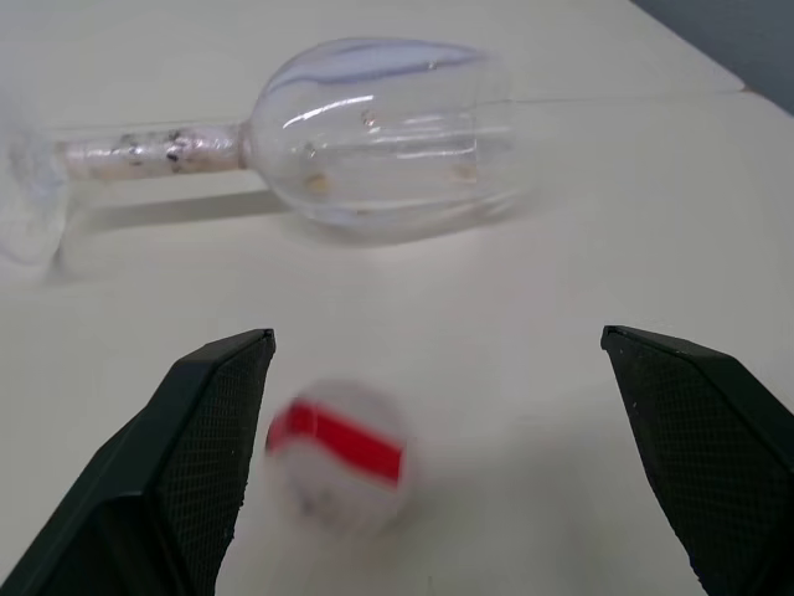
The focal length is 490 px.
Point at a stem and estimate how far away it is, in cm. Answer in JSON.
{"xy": [189, 149], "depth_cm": 19.9}
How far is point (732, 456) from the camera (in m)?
0.065
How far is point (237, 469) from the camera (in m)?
0.079
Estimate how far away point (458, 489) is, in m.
0.135
